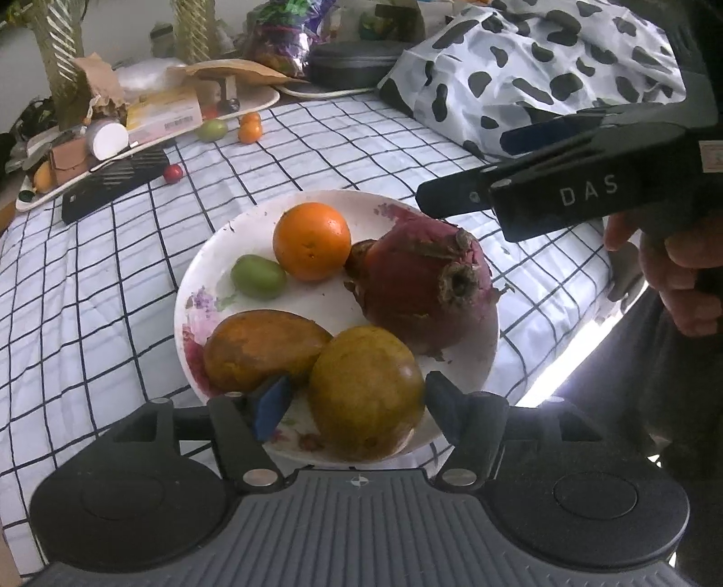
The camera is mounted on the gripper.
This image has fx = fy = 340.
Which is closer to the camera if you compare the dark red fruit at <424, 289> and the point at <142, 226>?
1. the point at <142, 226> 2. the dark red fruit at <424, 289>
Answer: 2
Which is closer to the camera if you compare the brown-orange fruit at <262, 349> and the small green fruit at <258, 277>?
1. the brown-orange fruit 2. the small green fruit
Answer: 1
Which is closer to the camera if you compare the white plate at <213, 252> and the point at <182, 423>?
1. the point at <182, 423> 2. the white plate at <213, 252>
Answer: 1
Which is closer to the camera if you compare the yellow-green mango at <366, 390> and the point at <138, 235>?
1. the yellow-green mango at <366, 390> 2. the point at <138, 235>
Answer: 1
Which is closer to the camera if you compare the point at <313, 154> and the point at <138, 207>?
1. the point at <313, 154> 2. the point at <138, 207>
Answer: 2
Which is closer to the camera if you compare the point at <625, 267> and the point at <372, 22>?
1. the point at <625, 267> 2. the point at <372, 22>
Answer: 1
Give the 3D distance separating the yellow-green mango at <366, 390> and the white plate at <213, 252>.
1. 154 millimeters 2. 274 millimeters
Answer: 1
